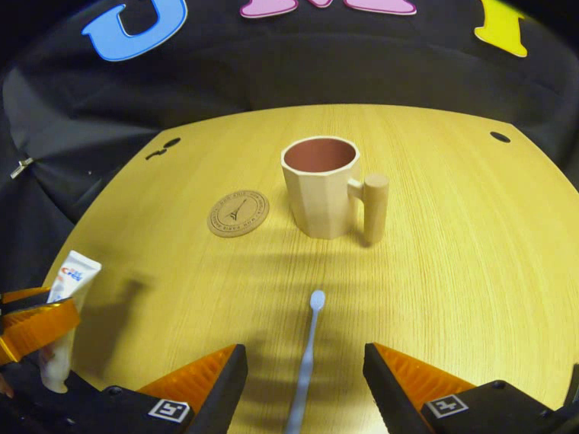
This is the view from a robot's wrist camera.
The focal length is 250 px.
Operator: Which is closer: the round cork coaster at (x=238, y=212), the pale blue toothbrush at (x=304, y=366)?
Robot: the pale blue toothbrush
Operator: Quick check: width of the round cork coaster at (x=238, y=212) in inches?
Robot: approx. 3.5 inches
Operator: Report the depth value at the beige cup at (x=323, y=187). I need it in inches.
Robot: approx. 8.5 inches
